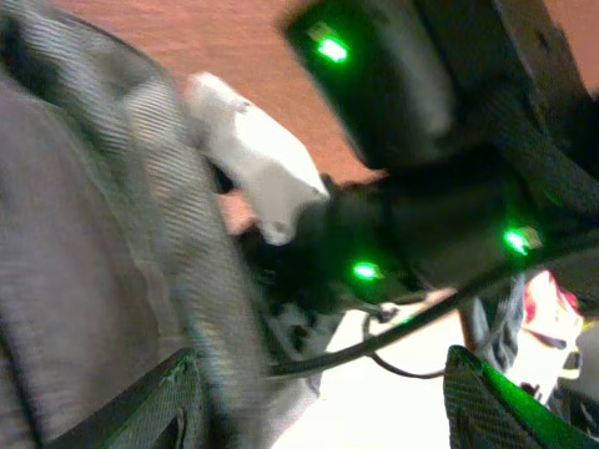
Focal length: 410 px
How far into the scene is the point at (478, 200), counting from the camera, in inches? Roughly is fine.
5

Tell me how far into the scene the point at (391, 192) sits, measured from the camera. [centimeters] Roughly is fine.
14

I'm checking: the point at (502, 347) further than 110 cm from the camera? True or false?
False.

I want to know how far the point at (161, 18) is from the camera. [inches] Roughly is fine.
12

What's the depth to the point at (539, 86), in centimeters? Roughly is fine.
10

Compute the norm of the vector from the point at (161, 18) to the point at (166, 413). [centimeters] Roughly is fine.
29

